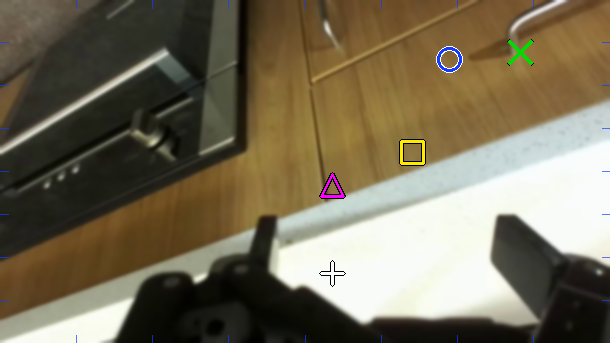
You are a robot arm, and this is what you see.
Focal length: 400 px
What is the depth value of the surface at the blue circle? 35.0 cm.
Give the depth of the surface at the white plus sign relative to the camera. 33.0 cm.
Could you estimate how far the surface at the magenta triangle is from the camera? 33.5 cm.
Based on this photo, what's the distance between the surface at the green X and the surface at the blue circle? 5.5 cm.
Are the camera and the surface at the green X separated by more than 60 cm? No.
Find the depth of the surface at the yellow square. 31.5 cm.
